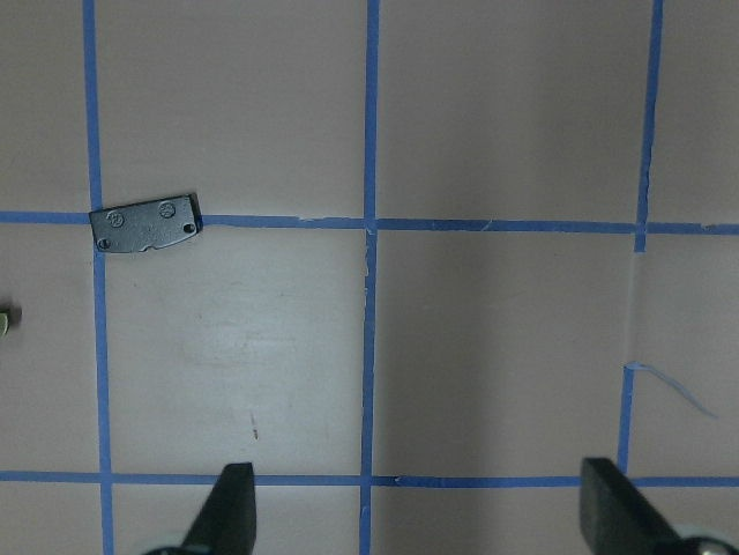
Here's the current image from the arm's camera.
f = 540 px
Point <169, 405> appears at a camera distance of 19in.
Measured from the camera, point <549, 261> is 19in away.
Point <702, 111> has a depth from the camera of 18in.
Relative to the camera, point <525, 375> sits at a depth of 19in.
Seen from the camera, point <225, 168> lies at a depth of 18in.
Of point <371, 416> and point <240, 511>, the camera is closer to point <240, 511>.
